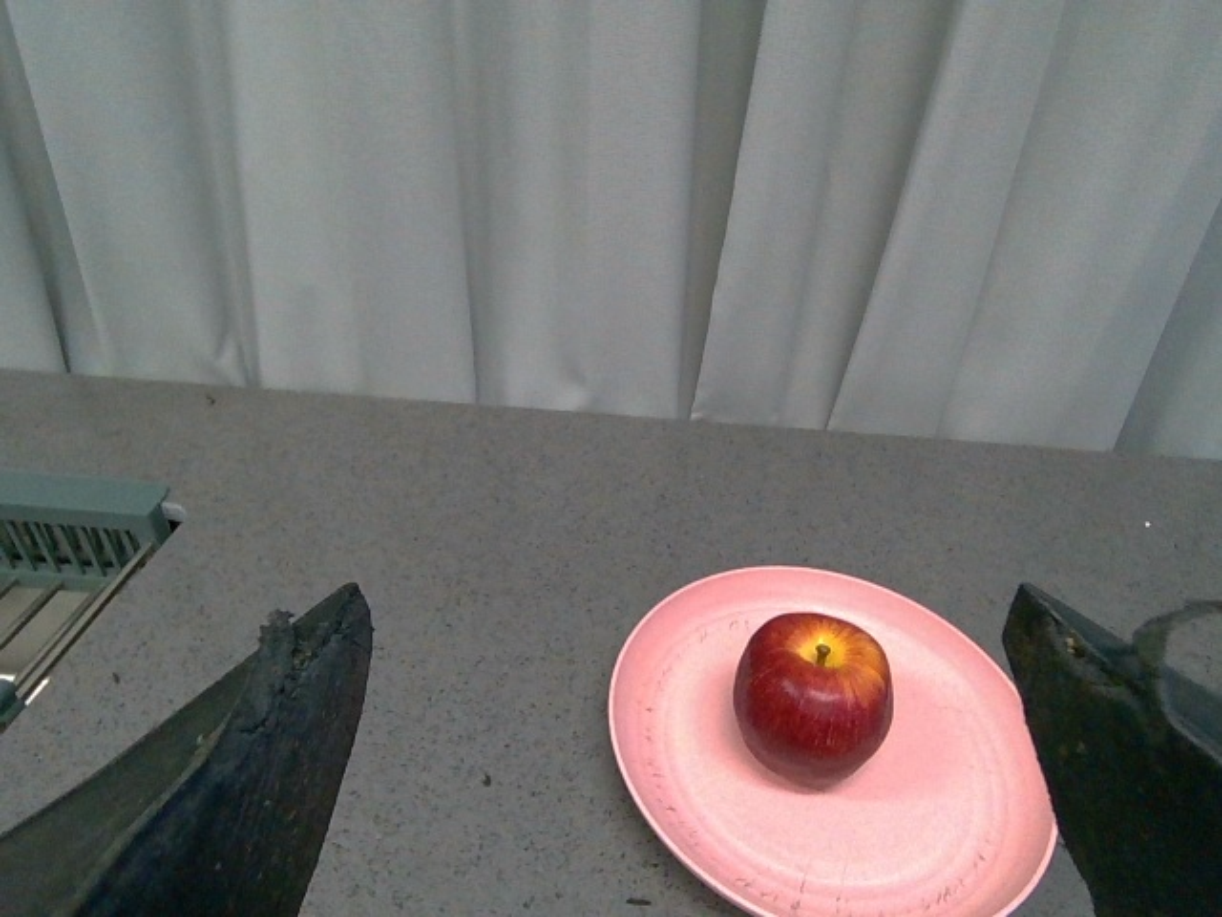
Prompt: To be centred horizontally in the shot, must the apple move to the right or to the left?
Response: left

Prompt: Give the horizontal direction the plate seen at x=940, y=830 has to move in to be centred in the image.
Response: left

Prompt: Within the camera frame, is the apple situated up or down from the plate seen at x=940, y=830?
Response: up

